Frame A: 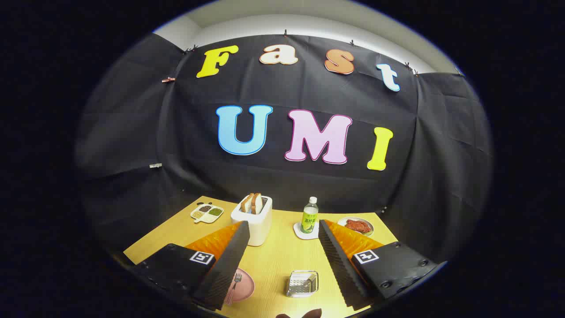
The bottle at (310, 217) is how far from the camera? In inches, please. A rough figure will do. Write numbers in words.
twenty-two inches
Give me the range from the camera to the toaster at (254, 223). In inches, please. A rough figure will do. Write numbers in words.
eighteen inches
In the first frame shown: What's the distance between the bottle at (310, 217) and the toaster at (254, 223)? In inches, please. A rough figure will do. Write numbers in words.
nine inches
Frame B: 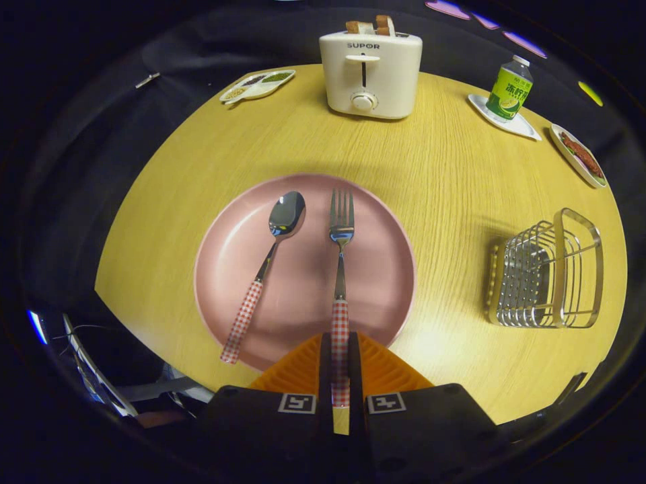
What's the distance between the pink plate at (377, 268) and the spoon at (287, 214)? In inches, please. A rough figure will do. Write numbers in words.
four inches
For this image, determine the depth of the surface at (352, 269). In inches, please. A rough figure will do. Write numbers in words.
eight inches
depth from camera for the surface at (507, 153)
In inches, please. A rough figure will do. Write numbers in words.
nine inches
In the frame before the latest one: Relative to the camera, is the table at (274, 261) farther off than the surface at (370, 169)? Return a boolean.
false
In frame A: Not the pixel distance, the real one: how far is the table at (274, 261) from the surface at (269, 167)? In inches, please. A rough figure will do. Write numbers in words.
twenty-one inches
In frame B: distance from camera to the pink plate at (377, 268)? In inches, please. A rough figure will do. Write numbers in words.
eight inches
